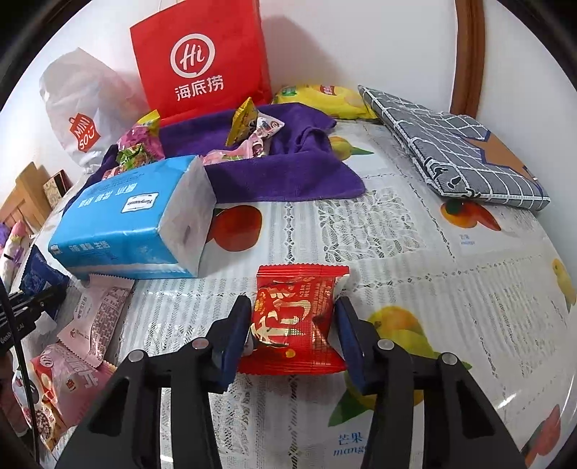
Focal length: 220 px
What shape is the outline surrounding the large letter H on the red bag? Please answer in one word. Circle
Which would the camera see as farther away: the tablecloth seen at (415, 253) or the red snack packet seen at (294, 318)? the tablecloth
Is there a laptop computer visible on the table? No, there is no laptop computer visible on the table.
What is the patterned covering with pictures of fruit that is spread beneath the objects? A tablecloth
